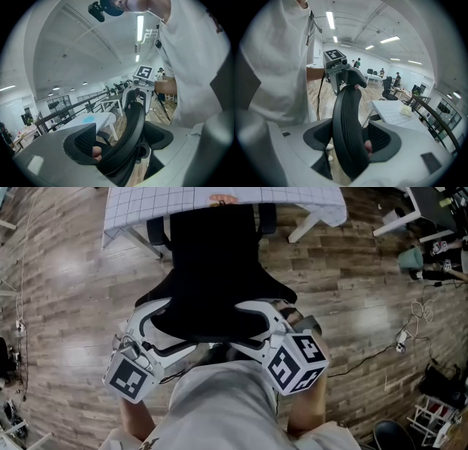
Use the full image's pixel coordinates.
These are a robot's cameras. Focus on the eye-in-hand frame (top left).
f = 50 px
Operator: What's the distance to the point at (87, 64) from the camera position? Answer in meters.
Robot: 4.027 m
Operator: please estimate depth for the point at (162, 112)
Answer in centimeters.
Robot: 168.3 cm
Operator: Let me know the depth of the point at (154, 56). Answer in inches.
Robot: 143.0 in
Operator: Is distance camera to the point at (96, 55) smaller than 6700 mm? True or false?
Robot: True
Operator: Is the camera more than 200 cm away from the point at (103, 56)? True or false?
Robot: True
